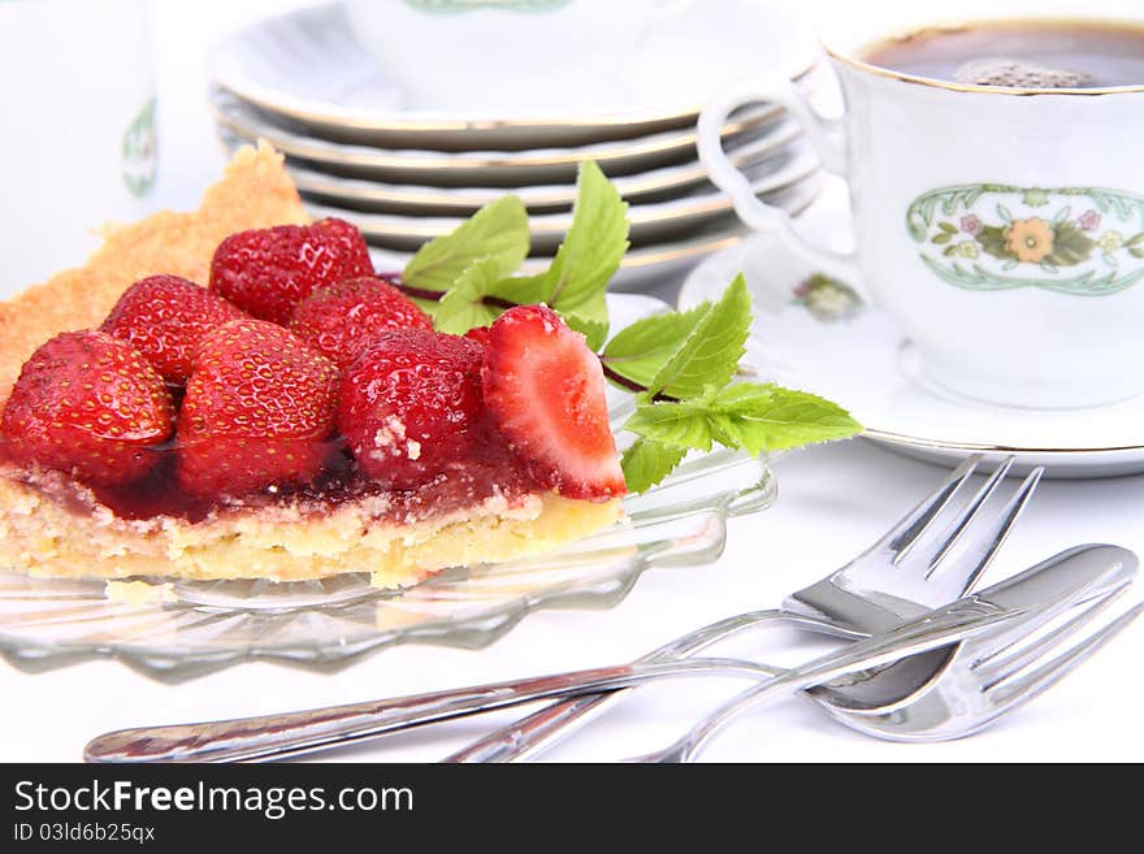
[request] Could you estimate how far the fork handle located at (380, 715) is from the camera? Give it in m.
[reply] Close to 0.362 m.
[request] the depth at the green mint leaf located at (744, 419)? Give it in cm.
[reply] The green mint leaf located at (744, 419) sits about 40.3 cm away.
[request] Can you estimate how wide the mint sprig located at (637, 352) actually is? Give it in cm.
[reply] About 5.2 cm.
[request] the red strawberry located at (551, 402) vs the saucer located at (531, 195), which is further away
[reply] That would be the saucer.
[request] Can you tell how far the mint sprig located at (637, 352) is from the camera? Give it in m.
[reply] It's 0.439 m away.
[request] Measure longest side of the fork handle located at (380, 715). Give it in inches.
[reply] Estimated 4.2 in.
